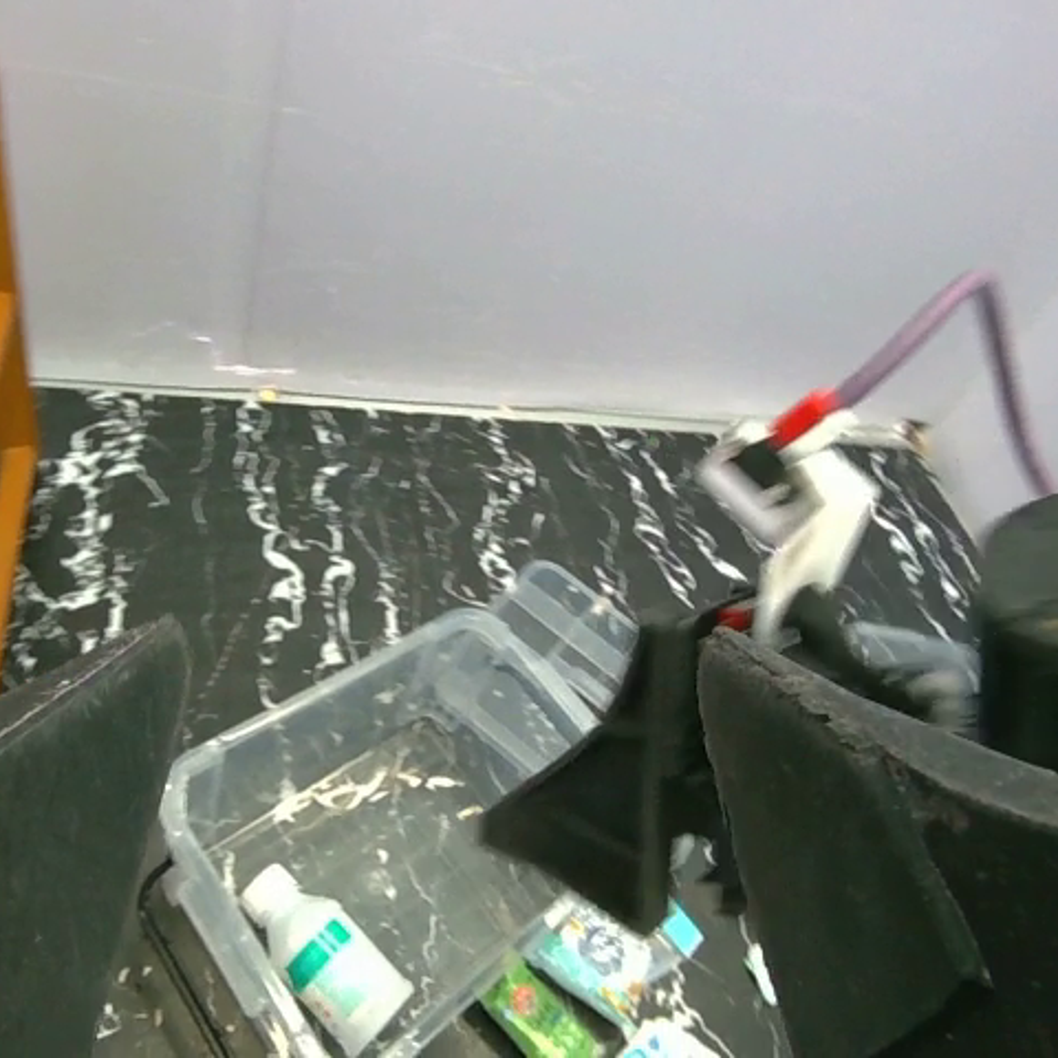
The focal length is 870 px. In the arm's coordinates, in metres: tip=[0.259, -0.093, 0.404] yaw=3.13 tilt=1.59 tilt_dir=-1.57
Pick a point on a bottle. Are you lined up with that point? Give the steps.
Bottle: at (322, 959)
Where the gripper would land, going straight down: (261, 1006)
Offset right in the picture ≈ 0.034 m
Offset up in the picture ≈ 0.039 m
Picture right, in the arm's axes = (cos(yaw), sin(yaw)) = (cos(3.13), sin(3.13)) = (-1.000, 0.012)
Picture up, in the arm's axes = (-sin(yaw), cos(yaw)) = (-0.012, -1.000)
Move = offset right * picture right + offset up * picture up = 0.034 * (-1.000, 0.012) + 0.039 * (-0.012, -1.000) = (-0.034, -0.039) m
New position = tip + move = (0.259, -0.093) + (-0.034, -0.039) = (0.225, -0.132) m
Distance to move = sqrt((-0.034)^2 + (-0.039)^2) = 0.052 m
Lined up (within 0.02 m)? 0.052 >= 0.02, so no
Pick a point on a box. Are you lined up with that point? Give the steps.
Box: at (400, 794)
Where the gripper would land, going straight down: (261, 1006)
Offset right in the picture ≈ 0.078 m
Offset up in the picture ≈ 0.153 m
Picture right, in the arm's axes = (cos(yaw), sin(yaw)) = (cos(3.13), sin(3.13)) = (-1.000, 0.012)
Picture up, in the arm's axes = (-sin(yaw), cos(yaw)) = (-0.012, -1.000)
Move = offset right * picture right + offset up * picture up = 0.078 * (-1.000, 0.012) + 0.153 * (-0.012, -1.000) = (-0.080, -0.152) m
New position = tip + move = (0.259, -0.093) + (-0.080, -0.152) = (0.179, -0.245) m
Distance to move = sqrt((-0.080)^2 + (-0.152)^2) = 0.172 m
Lined up (within 0.02 m)? 0.172 >= 0.02, so no
